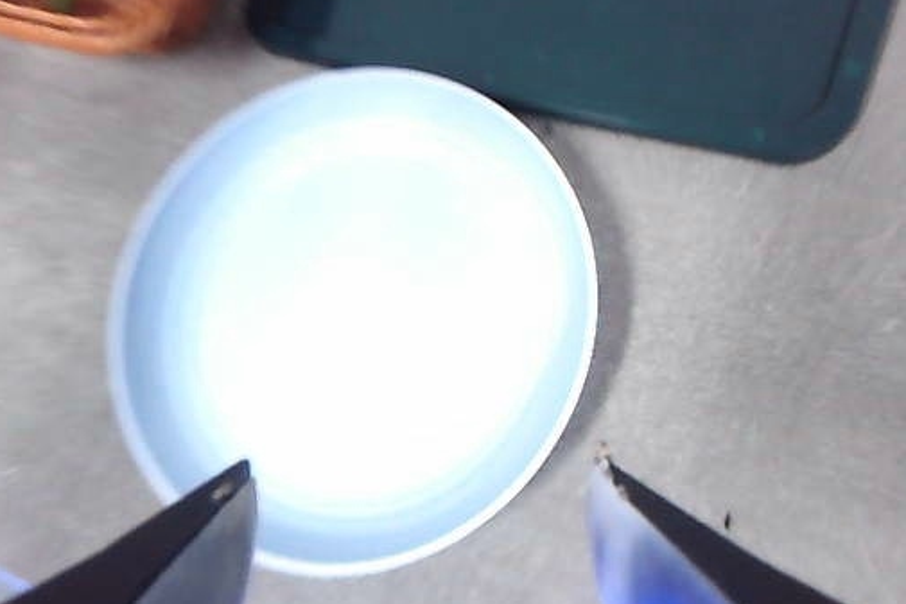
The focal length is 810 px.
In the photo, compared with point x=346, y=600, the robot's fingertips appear higher.
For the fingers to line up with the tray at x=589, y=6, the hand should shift 67 mm to the right.
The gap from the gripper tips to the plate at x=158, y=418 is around 249 mm.
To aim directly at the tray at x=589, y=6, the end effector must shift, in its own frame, up.
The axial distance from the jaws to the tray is 252 mm.
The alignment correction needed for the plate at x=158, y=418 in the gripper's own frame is 113 mm to the left and 89 mm down.
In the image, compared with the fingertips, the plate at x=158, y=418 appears higher.
